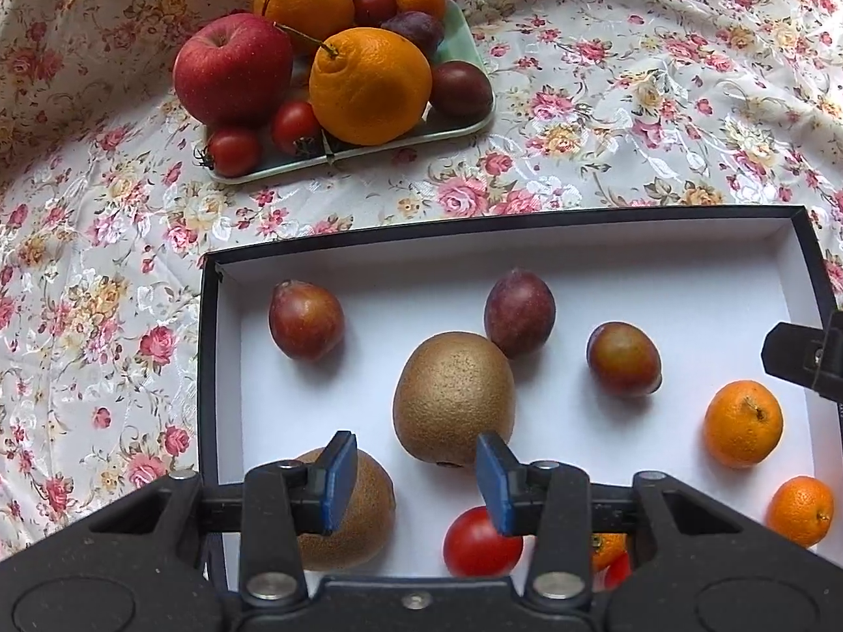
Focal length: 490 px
If you average the pixel positions of the central kiwi and the apple, is the result to the right or left of the apple? right
Cutting the photo along a vertical line between the apple and the central kiwi, which half, right or left, would the central kiwi end up in? right
Picture a shutter sliding down over the image from the top. Which gets covered first: the central kiwi or the apple? the apple
